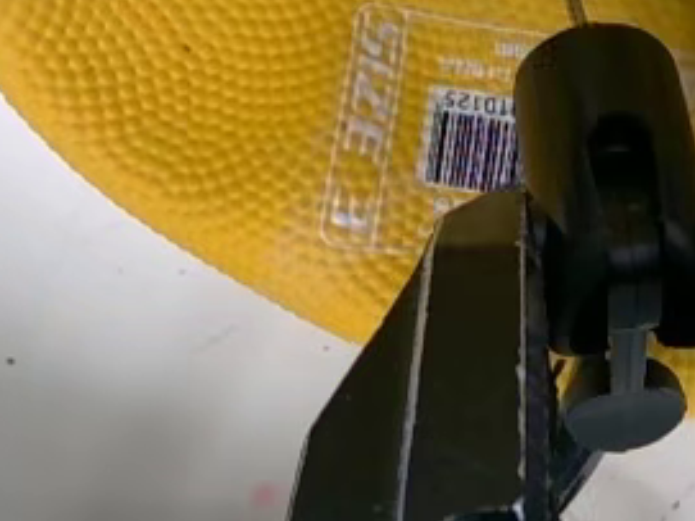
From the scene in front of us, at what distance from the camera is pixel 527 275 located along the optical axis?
0.080 meters

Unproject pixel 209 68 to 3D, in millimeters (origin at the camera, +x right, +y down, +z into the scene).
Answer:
(-18, -25, 135)

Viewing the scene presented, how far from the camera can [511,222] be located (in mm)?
88

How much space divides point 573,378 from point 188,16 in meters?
0.070

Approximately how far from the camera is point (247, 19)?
134mm

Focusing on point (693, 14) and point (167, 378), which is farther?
point (167, 378)

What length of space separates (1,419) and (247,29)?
137 mm

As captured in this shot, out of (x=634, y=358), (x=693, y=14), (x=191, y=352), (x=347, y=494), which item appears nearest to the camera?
(x=347, y=494)

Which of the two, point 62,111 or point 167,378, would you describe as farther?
point 167,378

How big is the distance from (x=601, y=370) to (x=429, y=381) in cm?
3.6

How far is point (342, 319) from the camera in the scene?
0.139 m

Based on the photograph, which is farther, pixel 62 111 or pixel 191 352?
pixel 191 352

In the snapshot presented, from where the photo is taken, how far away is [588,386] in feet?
0.331

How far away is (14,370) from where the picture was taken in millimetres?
237

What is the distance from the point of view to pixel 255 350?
0.730 ft

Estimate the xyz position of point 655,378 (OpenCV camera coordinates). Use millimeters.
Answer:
(31, 12, 101)

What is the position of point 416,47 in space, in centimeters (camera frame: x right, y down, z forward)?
(0.9, -2.8, 13.1)

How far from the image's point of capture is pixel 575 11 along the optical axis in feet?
0.394

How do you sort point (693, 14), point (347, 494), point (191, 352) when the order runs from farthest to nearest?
point (191, 352), point (693, 14), point (347, 494)

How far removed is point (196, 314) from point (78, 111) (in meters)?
0.092

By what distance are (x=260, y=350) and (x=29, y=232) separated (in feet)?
0.189

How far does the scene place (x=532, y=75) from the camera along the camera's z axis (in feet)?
0.331

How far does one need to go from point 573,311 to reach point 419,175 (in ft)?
0.155
